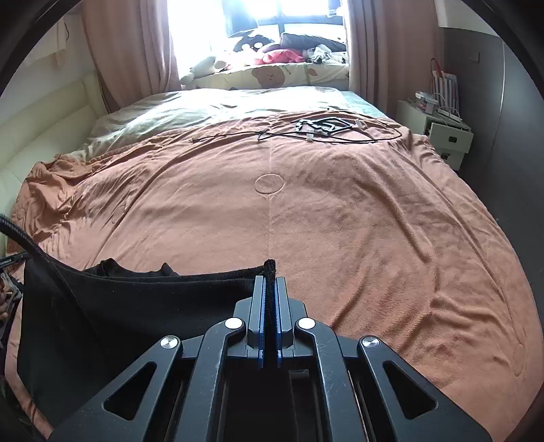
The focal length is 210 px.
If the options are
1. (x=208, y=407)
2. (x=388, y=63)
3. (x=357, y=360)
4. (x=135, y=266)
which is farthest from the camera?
(x=388, y=63)

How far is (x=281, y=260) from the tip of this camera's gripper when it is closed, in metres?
0.116

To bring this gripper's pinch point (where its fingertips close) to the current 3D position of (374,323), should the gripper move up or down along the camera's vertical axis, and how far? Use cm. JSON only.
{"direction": "down", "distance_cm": 4.7}

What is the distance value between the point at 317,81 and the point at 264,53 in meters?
0.489

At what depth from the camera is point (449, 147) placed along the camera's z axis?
0.936m

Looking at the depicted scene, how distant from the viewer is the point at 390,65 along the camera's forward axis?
0.941m

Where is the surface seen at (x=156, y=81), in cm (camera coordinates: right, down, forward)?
(-78.9, -105.2, 109.8)

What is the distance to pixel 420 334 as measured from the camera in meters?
0.155

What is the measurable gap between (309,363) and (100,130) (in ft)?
5.141

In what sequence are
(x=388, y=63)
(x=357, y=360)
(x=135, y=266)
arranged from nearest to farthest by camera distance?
(x=357, y=360) < (x=135, y=266) < (x=388, y=63)

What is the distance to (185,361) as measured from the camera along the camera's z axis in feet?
0.198

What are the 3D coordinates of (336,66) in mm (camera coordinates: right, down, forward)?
(445, -1122, 1110)

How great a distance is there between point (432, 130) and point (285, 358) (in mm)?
1403

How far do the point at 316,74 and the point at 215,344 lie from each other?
1.591 m

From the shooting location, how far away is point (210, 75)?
1.177 m

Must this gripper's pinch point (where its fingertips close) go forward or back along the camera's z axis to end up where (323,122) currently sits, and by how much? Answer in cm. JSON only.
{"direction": "forward", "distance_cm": 34.8}

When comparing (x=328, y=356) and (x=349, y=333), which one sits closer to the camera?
(x=328, y=356)

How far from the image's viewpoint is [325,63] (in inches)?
44.15

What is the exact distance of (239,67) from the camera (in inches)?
48.83

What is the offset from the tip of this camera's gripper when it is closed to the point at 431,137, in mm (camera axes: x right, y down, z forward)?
(946, -595, 801)

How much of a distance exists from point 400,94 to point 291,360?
1.656 metres

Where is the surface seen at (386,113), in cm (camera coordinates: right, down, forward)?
(79.0, -81.6, 117.8)

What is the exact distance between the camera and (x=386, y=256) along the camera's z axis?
22.2 centimetres

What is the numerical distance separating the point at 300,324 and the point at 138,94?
179.8 cm

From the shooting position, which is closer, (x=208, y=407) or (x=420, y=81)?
(x=208, y=407)

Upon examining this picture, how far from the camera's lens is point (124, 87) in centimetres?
109.3

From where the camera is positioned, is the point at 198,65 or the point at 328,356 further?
the point at 198,65
